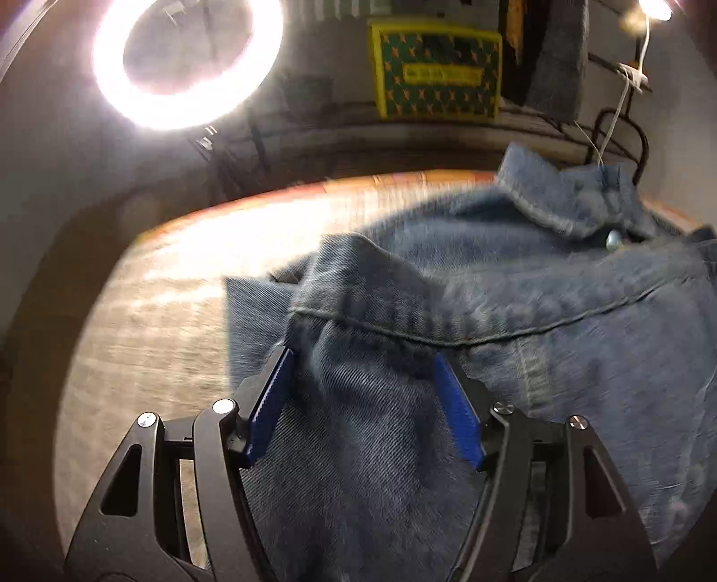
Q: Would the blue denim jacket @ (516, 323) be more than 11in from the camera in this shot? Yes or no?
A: no
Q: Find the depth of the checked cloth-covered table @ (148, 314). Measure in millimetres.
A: 211mm
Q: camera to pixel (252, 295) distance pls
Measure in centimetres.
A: 16.0cm
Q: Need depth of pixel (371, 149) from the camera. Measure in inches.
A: 41.2in
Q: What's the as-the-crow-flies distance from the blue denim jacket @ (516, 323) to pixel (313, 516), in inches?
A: 5.3in
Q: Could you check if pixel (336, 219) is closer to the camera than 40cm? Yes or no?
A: yes
